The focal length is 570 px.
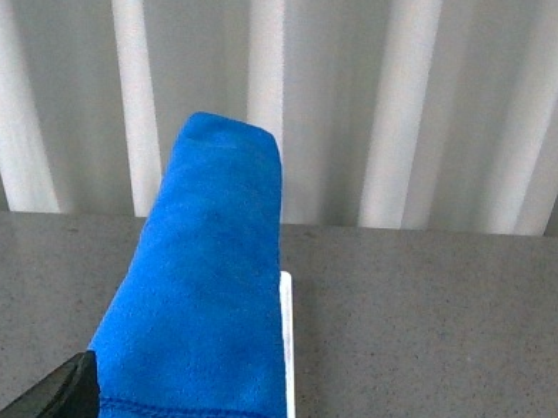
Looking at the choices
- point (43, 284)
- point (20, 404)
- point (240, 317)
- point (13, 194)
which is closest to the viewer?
point (20, 404)

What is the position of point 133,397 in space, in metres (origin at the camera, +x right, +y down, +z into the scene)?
(-0.066, 0.086, 0.252)

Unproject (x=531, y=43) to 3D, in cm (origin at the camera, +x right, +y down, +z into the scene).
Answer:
(27.2, -17.8, 63.0)

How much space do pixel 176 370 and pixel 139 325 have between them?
3.6cm

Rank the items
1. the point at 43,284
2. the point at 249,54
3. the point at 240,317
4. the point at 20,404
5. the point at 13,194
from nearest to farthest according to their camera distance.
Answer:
the point at 20,404 < the point at 240,317 < the point at 43,284 < the point at 249,54 < the point at 13,194

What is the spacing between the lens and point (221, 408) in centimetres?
25.3

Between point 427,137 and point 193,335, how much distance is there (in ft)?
1.486

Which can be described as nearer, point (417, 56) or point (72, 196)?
point (417, 56)

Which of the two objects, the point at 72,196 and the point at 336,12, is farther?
the point at 72,196

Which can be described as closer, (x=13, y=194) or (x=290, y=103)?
(x=290, y=103)

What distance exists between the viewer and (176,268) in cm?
33.4

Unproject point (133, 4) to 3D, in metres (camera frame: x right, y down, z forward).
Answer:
(-0.145, -0.202, 0.583)

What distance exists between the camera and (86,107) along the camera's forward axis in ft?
2.219

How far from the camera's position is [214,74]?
0.654m

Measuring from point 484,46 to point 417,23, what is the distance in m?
0.090

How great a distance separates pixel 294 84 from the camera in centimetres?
63.3

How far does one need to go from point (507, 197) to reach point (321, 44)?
0.298 m

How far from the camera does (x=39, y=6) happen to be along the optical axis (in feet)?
1.995

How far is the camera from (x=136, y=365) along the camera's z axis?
0.267m

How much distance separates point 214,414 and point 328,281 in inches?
14.53

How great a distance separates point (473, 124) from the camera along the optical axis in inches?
26.77

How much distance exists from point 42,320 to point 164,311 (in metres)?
0.285

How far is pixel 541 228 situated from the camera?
74.2 cm
